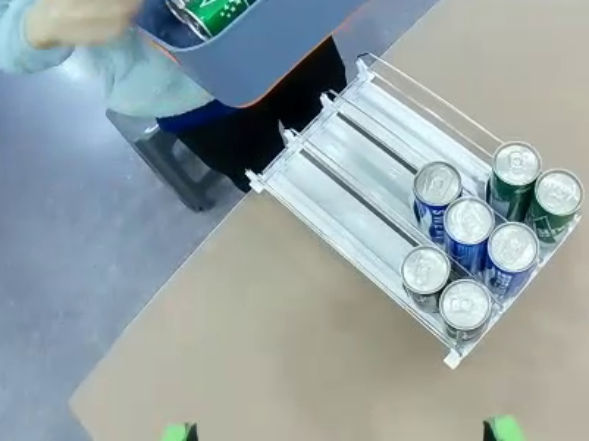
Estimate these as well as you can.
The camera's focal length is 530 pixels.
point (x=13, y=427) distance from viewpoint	1.76 metres.
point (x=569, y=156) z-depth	0.64 metres.
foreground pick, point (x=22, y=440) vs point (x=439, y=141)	Point (x=439, y=141).
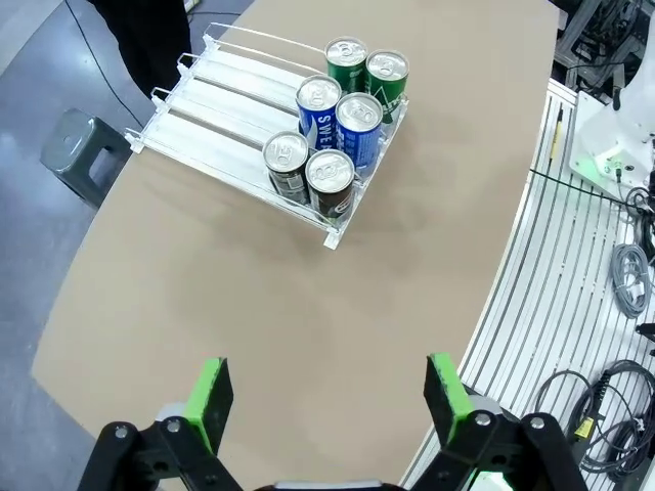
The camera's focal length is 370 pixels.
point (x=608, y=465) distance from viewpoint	0.49 metres.
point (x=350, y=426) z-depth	0.44 metres.
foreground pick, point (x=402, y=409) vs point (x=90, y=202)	Point (x=402, y=409).
